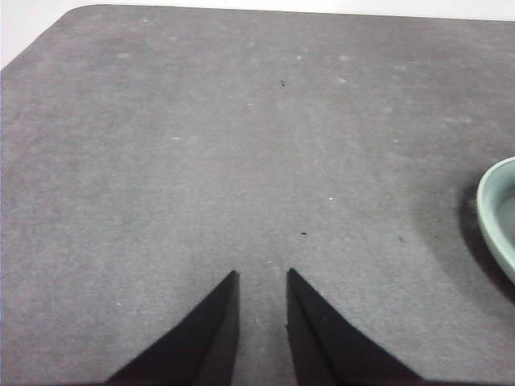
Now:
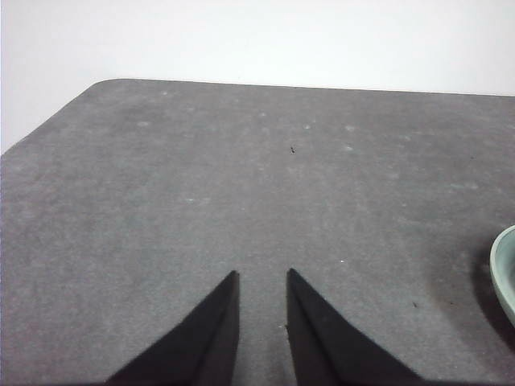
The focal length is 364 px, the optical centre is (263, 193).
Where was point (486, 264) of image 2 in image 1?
[473, 198]
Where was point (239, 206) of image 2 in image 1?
[227, 144]
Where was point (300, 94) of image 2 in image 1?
[292, 20]
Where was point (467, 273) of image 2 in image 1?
[453, 208]
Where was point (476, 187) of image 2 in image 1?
[470, 121]
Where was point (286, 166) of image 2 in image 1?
[276, 101]
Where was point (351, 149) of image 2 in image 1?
[344, 81]
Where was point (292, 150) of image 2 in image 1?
[282, 84]
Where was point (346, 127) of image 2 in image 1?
[340, 57]
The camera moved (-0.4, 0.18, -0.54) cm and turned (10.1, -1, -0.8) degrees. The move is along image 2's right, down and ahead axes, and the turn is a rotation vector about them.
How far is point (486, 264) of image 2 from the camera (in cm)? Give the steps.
Same point in image 1: (473, 198)
Lens distortion: small
With the camera's turn undone = (473, 198) rotated by (-10.1, 1, 0.8) degrees = (485, 267)
Shift in y = 267 - 264 = 3 px, too small to triangulate
Depth by eye ~ 30.9 cm
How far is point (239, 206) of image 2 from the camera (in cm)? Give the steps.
Same point in image 1: (227, 144)
Lens distortion: small
With the camera's turn undone = (227, 144) rotated by (-10.1, 1, 0.8) degrees = (234, 208)
Shift in x = 234 - 239 = -5 px, too small to triangulate
Depth by eye ~ 36.3 cm
